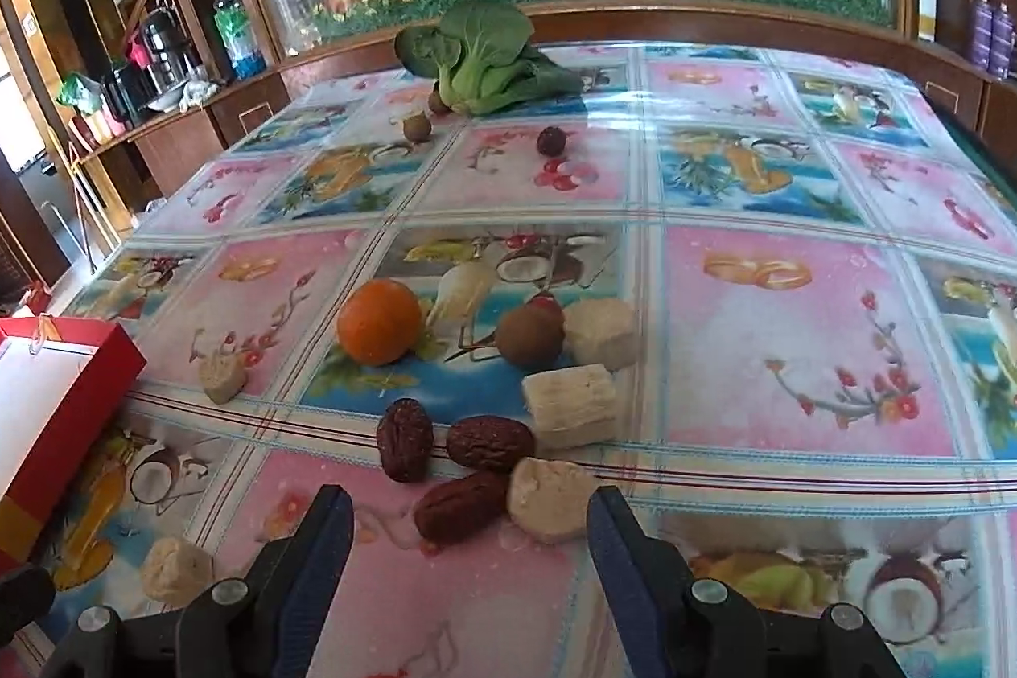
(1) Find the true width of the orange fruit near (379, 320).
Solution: approximately 0.034 m
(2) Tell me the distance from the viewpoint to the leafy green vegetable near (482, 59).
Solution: approximately 0.338 m
